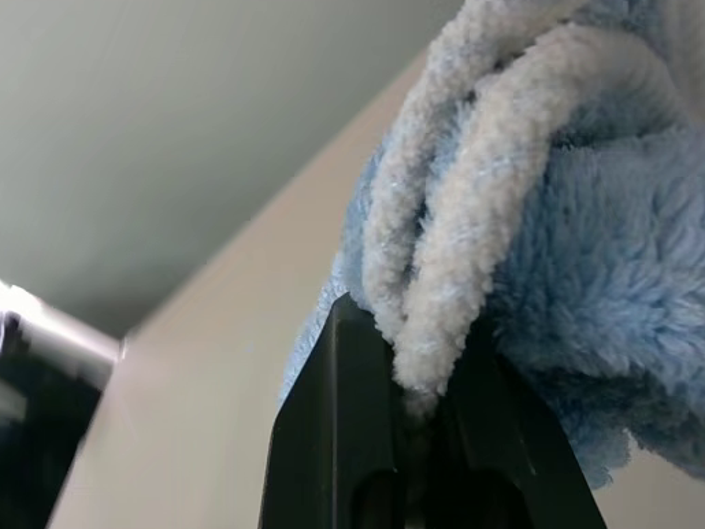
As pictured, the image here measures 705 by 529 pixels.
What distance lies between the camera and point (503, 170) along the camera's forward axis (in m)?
0.058

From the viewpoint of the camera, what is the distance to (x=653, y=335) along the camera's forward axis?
62 millimetres

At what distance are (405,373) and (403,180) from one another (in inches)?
0.91

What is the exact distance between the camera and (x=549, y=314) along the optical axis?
67mm

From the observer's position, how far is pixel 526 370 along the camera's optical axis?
71 millimetres

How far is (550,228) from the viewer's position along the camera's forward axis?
2.61 inches

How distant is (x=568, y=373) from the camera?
0.071m

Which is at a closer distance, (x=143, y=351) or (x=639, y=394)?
(x=639, y=394)

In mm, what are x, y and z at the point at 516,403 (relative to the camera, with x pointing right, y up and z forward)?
(18, -16, 62)

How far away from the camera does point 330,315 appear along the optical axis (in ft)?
0.241

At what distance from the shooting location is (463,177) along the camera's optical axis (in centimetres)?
6.0

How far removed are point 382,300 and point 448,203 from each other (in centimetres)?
1.6

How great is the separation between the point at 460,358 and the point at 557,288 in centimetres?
1.4

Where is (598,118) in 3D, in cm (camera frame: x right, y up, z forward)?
(3.2, 1.9, 7.0)

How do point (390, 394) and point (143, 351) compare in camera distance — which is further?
point (143, 351)

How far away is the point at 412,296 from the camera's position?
0.215ft

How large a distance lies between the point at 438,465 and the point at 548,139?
0.129 feet

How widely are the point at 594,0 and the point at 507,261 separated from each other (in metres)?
0.035

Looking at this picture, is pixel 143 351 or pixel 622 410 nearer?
pixel 622 410

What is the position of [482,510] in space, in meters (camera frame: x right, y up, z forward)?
(0.014, -0.027, 0.060)
